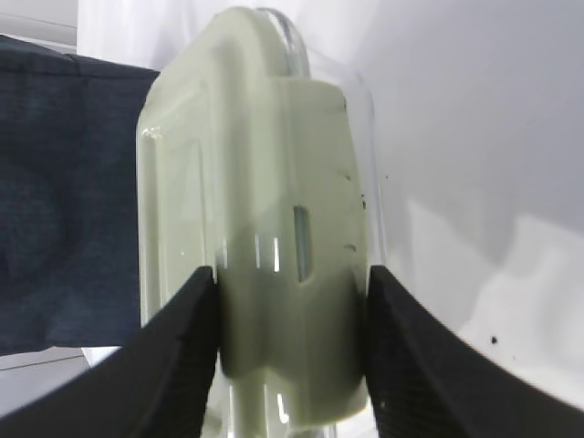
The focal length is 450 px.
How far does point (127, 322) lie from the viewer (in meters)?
0.359

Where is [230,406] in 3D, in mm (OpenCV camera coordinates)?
(-15, 47, 104)

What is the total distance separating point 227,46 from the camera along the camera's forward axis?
4.63 inches

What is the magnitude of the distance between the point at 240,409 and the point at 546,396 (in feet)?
0.209

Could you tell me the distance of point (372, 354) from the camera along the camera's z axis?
4.11 inches

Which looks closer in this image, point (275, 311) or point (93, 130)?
point (275, 311)

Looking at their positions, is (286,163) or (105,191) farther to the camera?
(105,191)

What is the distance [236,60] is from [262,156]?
1.10 inches

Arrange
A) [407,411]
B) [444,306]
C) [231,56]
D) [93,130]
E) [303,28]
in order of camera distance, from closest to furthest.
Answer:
[407,411], [231,56], [444,306], [303,28], [93,130]

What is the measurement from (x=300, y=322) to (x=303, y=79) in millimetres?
55

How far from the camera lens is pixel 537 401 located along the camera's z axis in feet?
0.208

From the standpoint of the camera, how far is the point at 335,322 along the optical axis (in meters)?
0.100

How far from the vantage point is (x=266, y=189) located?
10.2cm

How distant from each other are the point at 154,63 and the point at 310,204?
0.391 metres

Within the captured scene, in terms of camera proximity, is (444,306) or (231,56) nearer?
(231,56)

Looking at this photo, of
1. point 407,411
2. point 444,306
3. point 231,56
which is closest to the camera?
point 407,411

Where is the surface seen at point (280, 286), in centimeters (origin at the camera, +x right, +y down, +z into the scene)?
(-0.3, 1.9, 9.8)

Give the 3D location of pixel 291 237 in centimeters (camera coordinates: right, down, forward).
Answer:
(-0.1, 0.8, 9.8)

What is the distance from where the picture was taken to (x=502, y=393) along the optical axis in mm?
66

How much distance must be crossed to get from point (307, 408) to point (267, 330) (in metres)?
0.018

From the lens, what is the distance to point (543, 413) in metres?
0.059

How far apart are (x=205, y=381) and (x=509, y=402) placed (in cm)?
6.1

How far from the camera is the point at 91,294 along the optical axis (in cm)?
34.9
